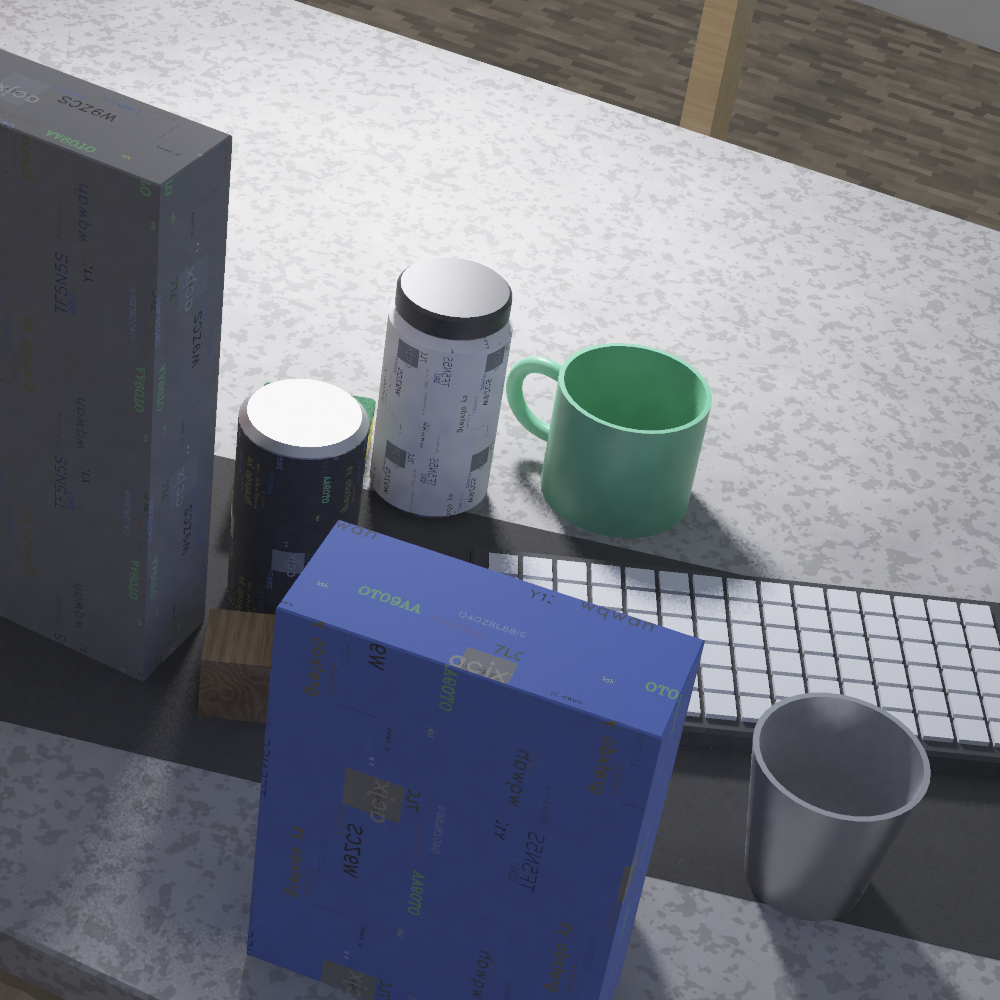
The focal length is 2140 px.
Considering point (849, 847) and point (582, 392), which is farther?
point (582, 392)

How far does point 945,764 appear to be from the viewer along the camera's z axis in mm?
1105

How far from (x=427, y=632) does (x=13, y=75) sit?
33.9cm

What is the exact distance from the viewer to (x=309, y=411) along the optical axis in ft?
3.543

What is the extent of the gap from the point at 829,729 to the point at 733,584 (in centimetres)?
16.8

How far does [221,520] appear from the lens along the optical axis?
3.922ft

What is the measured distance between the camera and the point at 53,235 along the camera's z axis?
0.952 metres

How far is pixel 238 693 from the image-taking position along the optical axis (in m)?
1.062

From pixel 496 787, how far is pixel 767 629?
345mm

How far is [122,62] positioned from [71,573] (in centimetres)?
65.2

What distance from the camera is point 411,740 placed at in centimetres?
84.7

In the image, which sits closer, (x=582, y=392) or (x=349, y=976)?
(x=349, y=976)

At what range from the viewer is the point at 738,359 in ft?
4.570

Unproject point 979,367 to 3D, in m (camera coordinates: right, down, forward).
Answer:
(0.319, -0.088, 1.423)

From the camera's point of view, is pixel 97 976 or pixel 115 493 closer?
pixel 97 976

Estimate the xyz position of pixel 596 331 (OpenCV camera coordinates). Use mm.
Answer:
(63, -110, 1397)

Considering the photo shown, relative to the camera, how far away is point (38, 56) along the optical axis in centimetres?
159.4
